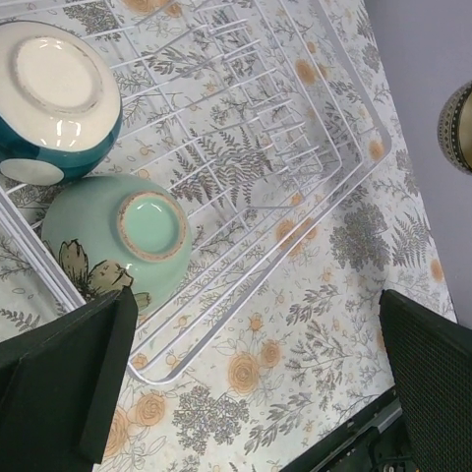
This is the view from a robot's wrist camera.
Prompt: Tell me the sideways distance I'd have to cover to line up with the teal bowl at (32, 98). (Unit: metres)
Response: To be in line with the teal bowl at (32, 98), the fingertips should slide 0.142 m left.

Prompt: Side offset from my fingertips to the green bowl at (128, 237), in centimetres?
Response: The arm's lateral step to align the jaws with the green bowl at (128, 237) is 8.9 cm left.

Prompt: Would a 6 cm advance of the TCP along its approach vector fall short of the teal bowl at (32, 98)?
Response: yes

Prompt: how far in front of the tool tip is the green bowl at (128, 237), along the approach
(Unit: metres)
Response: The forward distance from the fingertips along the tool axis to the green bowl at (128, 237) is 0.107 m.

